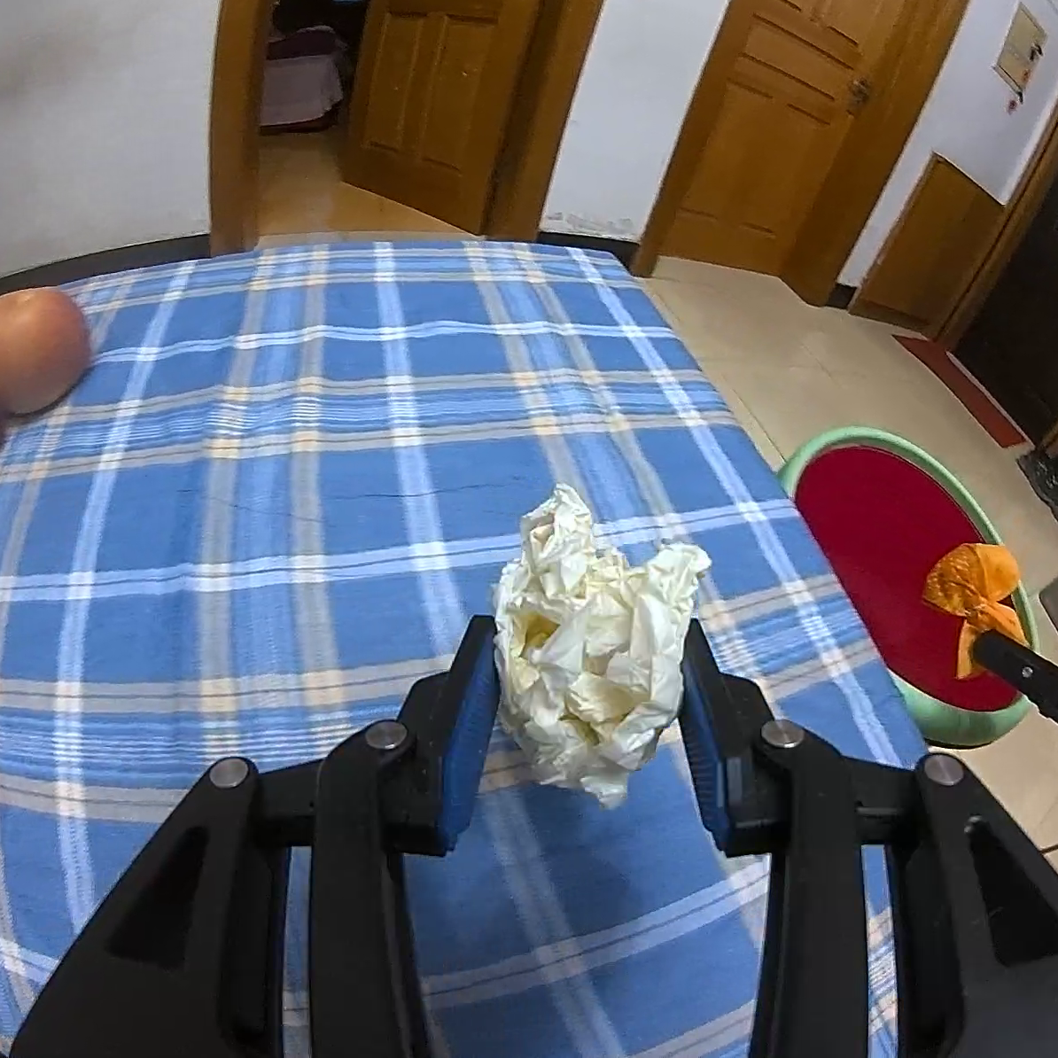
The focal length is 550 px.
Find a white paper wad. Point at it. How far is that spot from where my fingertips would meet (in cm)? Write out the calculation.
Where the fingertips would meet: pixel (591, 634), depth ≈ 13.1 cm
White paper wad: pixel (591, 632), depth ≈ 9.9 cm
Ahead = object depth - fingertip depth = 9.9 - 13.1 = -3.2 cm
Right of the fingertips ≈ 0.0 cm
Down from the fingertips ≈ -0.9 cm
Straight-line distance = √(ahead² + right² + down²) = √((-3.2)² + 0.0² + (-0.9)²) = 3.3 cm
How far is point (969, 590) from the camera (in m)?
0.22
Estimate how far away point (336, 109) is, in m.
2.34
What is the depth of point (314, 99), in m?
2.16
